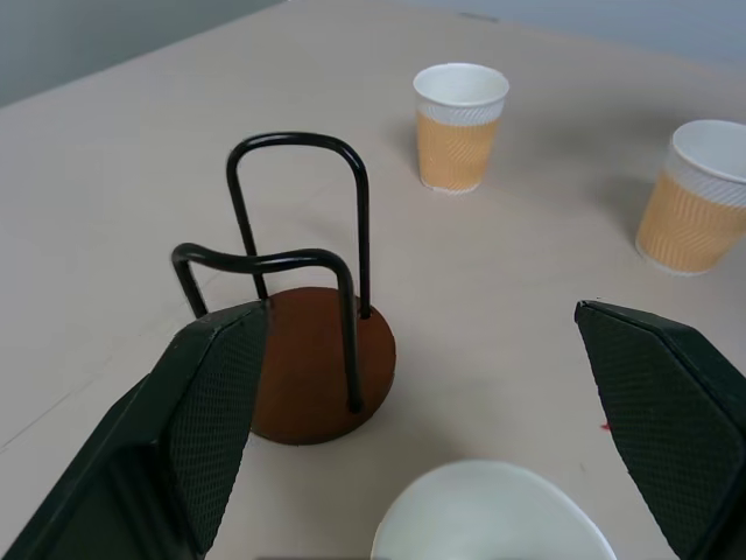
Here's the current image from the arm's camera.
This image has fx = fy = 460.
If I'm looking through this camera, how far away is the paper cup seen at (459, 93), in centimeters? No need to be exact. Looks like 36 cm.
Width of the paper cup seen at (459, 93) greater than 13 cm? No
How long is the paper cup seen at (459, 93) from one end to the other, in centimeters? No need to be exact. Maybe 10 cm.
